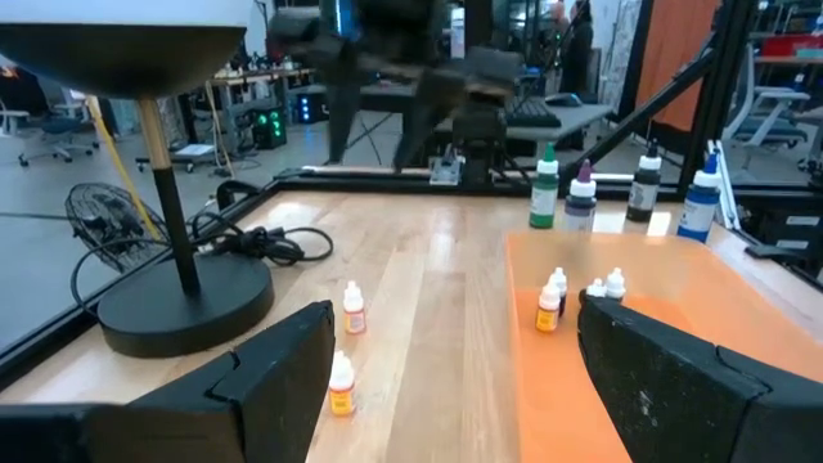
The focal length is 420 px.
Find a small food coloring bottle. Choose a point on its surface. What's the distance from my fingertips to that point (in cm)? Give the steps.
Where the fingertips would meet: pixel (453, 308), depth ≈ 11.0 cm
Small food coloring bottle: pixel (352, 295), depth ≈ 37.3 cm
Ahead = object depth − fingertip depth = 37.3 − 11.0 = 26.3 cm
Right of the fingertips ≈ -6.5 cm
Down from the fingertips ≈ 3.4 cm
Straight-line distance = √(ahead² + right² + down²) = √(26.3² + (-6.5)² + 3.4²) = 27.3 cm
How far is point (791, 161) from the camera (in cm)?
329.6
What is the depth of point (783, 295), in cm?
42.9
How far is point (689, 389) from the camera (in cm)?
6.8
